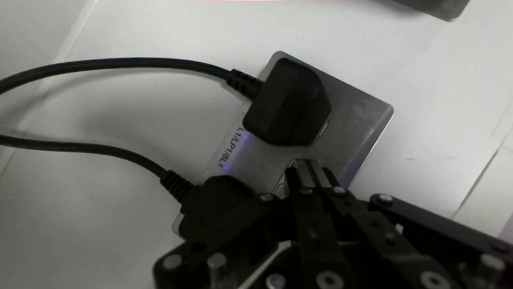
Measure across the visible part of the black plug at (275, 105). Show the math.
Actual size ~ 4.9 cm
Edge pixels: (243, 118), (323, 87)
Size in pixels = sqrt((323 - 243)**2 + (118 - 87)**2) = 86 px
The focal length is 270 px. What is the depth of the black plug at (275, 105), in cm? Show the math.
Distance from the camera = focal length * actual size / size in pixels = 270 * 4.9 / 86 = 15.4 cm
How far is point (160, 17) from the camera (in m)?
0.213
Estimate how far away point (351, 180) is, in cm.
16.8
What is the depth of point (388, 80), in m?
0.170
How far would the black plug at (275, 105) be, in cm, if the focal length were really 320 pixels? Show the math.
Distance from the camera = focal length * actual size / size in pixels = 320 * 4.9 / 86 = 18.2 cm
